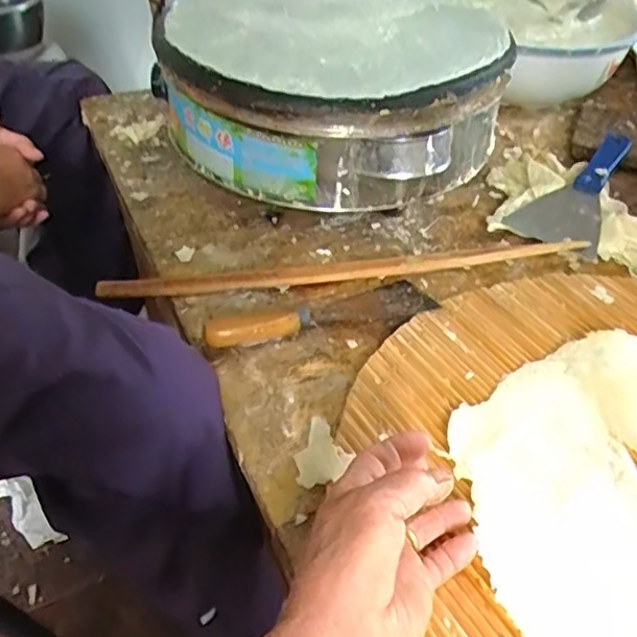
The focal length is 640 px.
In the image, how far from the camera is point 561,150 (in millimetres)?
808

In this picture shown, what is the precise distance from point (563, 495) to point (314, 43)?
0.455 m

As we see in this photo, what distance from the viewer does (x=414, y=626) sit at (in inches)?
11.98

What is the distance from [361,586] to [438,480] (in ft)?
0.251

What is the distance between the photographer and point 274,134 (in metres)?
0.598

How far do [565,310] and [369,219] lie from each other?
225 millimetres

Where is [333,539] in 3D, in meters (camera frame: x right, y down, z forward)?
(0.007, 0.103, 0.301)

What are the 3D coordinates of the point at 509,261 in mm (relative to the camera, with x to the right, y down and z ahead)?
(187, -56, 630)

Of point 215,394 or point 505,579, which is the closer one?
point 505,579

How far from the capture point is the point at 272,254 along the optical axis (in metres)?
0.635

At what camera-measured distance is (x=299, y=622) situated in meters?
0.282

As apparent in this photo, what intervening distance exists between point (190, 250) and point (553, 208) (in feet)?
1.255

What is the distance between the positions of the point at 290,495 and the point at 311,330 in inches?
6.47

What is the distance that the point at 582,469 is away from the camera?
0.438 m

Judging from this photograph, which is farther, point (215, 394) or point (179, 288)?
point (179, 288)

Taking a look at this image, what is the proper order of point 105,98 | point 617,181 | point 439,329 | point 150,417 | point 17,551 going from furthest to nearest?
point 17,551 → point 105,98 → point 617,181 → point 439,329 → point 150,417

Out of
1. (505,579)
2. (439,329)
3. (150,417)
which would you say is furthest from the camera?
(439,329)

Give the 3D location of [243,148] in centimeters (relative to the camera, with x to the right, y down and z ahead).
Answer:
(-7.2, -16.4, 62.0)

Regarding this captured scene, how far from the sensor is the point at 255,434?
18.76 inches

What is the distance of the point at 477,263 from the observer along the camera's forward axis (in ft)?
2.055

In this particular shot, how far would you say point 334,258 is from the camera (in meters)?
0.634

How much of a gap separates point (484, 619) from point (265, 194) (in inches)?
17.30

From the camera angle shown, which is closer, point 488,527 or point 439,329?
point 488,527
